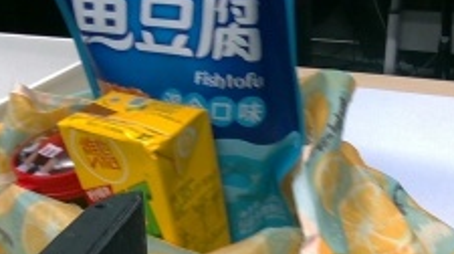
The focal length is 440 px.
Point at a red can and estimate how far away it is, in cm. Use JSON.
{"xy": [43, 164], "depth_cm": 24.5}
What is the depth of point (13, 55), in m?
0.458
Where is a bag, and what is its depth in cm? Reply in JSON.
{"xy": [362, 250], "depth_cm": 20.5}
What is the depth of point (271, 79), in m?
0.217
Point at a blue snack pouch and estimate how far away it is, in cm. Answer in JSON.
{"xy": [180, 39], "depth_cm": 22.3}
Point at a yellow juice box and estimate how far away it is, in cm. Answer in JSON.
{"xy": [138, 164], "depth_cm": 19.9}
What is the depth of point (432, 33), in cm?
159.3
